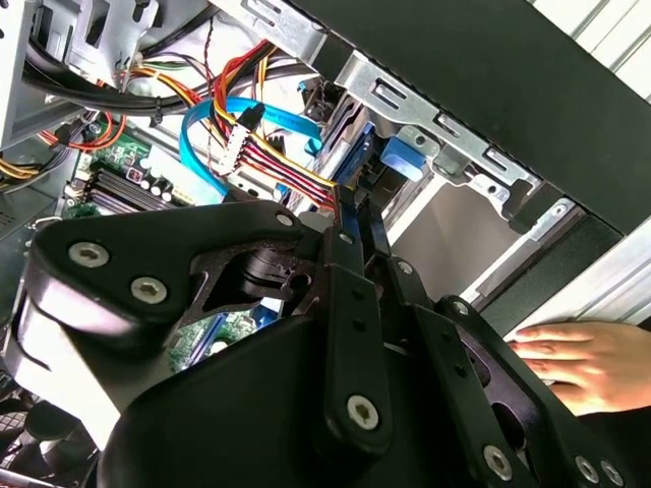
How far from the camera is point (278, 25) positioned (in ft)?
0.403

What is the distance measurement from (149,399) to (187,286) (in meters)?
0.021

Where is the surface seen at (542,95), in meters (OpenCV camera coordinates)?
(0.069, -0.047, 0.126)

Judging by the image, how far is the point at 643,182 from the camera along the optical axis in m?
0.139

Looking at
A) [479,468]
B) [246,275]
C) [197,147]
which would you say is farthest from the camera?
[197,147]

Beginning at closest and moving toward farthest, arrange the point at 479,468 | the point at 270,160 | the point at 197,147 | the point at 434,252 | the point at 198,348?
the point at 479,468 < the point at 270,160 < the point at 434,252 < the point at 197,147 < the point at 198,348

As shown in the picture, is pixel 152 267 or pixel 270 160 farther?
pixel 270 160

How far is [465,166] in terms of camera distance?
0.526ft

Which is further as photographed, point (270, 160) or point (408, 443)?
point (270, 160)

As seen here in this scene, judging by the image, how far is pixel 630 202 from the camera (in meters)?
0.143

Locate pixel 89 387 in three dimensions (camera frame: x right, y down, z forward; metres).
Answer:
(-0.039, 0.024, 0.066)

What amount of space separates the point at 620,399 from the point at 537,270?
1.059 ft

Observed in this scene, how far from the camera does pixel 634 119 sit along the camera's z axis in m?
0.129

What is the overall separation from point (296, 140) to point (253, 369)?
9.51 inches

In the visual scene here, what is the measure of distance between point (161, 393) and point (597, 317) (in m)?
0.450

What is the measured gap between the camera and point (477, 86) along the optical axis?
0.413ft

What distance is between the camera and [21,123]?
22.3 cm

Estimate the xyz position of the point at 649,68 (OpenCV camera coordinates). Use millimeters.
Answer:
(228, -122, 279)

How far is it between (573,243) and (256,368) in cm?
13.6

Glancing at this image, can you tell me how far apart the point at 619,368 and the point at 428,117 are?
37.9 centimetres

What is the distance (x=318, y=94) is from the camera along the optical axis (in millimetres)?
265

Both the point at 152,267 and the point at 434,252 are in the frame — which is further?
the point at 434,252

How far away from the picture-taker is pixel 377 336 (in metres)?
0.083
